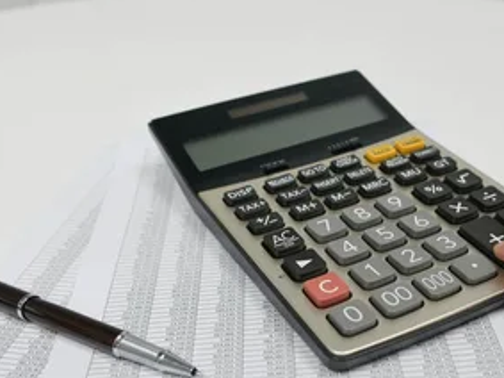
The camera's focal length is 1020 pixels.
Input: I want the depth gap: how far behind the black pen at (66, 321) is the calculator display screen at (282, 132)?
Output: The calculator display screen at (282, 132) sits 10.9 centimetres further back.
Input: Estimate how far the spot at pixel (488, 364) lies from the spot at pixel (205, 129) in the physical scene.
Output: Around 24.5 centimetres.
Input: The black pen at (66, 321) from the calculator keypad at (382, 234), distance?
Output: ~17.1 centimetres
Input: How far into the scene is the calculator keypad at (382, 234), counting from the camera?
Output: Maybe 54.6 centimetres.
